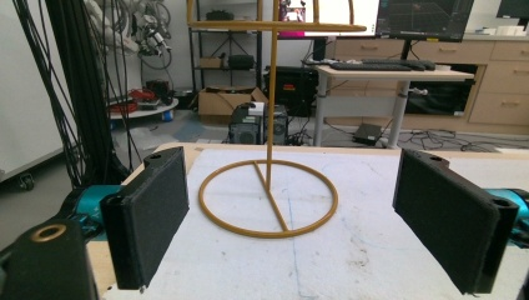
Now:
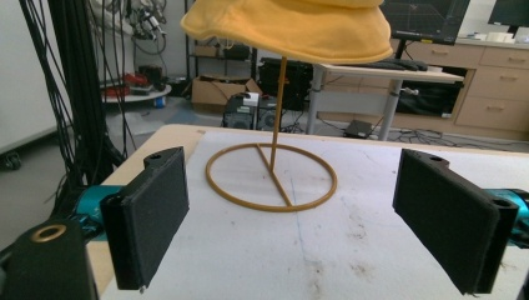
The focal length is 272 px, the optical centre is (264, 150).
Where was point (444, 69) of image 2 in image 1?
[453, 67]
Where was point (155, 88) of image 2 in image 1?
[162, 102]
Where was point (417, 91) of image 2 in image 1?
[426, 91]
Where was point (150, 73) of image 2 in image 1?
[157, 87]
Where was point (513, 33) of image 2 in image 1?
[523, 25]
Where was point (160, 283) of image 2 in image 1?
out of view
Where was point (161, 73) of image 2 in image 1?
[168, 87]
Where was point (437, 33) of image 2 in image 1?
[443, 30]
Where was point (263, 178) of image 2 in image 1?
[260, 199]
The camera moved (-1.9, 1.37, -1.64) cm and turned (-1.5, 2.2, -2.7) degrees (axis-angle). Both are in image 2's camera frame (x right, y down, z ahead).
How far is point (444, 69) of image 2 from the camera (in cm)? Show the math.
Match in image 1: (453, 67)
Lens distortion: small
With the camera's turn undone = (453, 67) rotated by (1.5, -2.2, 2.7) degrees = (443, 70)
Parallax in x = 443 - 444 = -1 px, too small to triangulate
Depth by eye ≈ 249.9 cm
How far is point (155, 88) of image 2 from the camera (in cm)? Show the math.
Match in image 1: (162, 102)
Lens distortion: small
With the camera's turn undone = (162, 102) rotated by (1.5, -2.2, 2.7) degrees = (152, 89)
Parallax in x = 152 - 155 = -3 px, too small to triangulate
Depth by eye ≈ 273.2 cm
